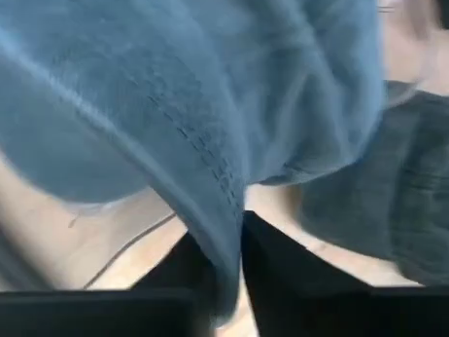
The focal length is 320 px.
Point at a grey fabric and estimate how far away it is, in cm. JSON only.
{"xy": [388, 208], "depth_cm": 24.6}
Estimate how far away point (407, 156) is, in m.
0.24
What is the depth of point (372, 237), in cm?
26.1
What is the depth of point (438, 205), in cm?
25.3
